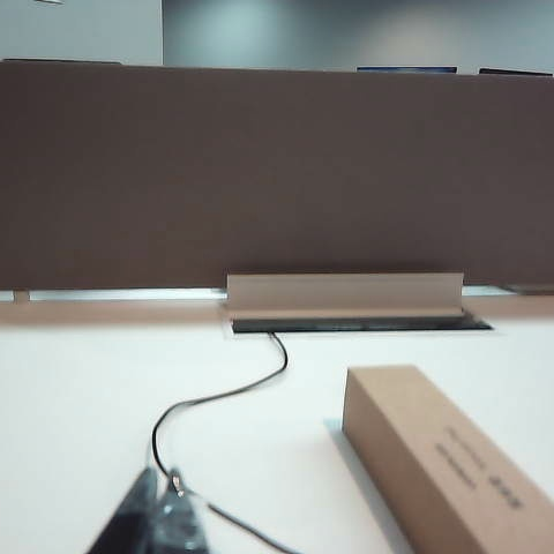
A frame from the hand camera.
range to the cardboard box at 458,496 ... 32.7 cm
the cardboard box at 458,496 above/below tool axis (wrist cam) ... down by 19.8 cm
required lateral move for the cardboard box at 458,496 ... right
